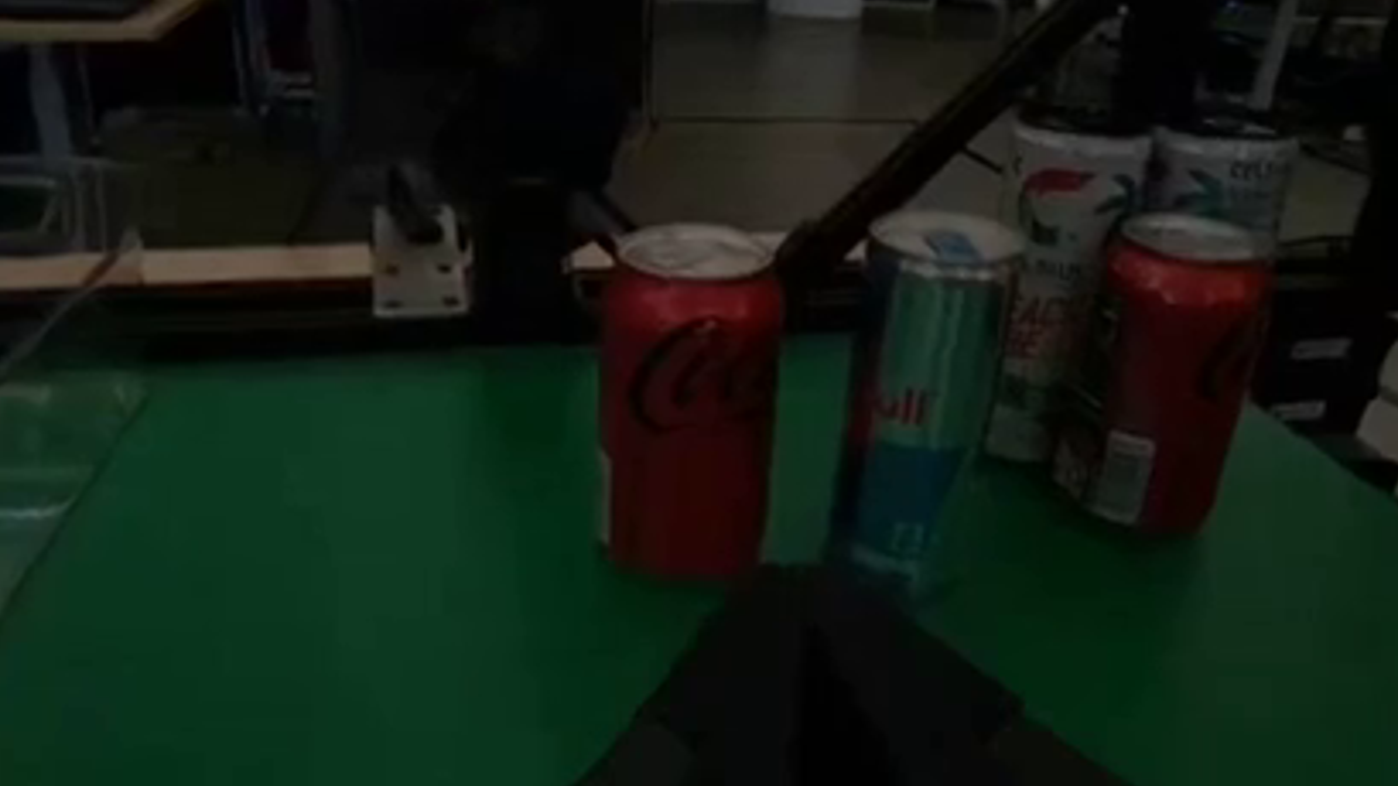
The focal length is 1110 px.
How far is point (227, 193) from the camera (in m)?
3.012
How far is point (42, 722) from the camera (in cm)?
33.8
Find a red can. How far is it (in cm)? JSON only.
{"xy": [695, 299], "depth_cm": 36.3}
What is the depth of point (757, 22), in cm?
538.2
